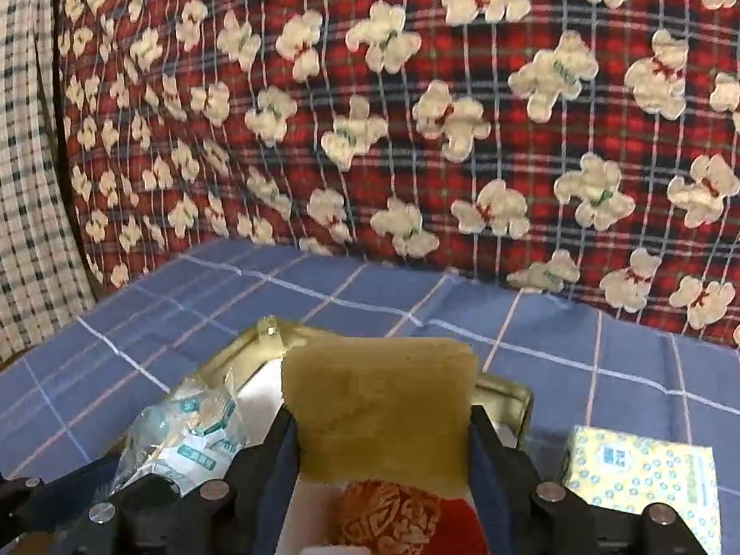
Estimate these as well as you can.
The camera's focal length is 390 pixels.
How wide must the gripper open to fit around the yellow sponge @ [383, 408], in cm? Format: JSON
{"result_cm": 5.4}
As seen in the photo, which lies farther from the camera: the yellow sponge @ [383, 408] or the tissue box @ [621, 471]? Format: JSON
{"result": "tissue box"}
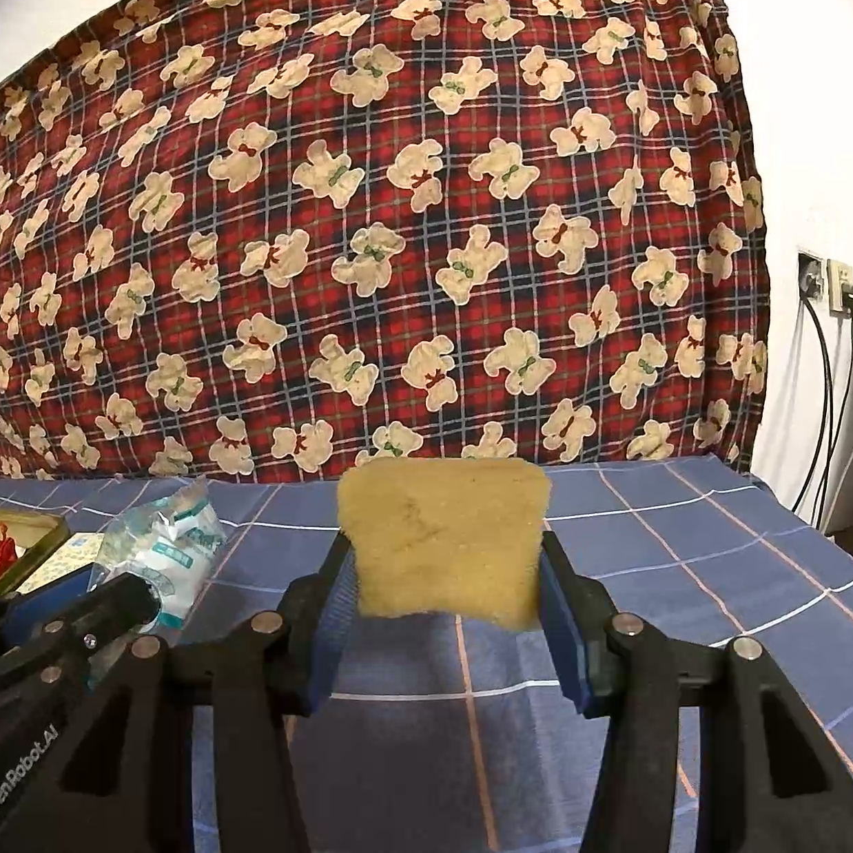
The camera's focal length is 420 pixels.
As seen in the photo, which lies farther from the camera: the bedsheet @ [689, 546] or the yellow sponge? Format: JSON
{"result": "bedsheet"}
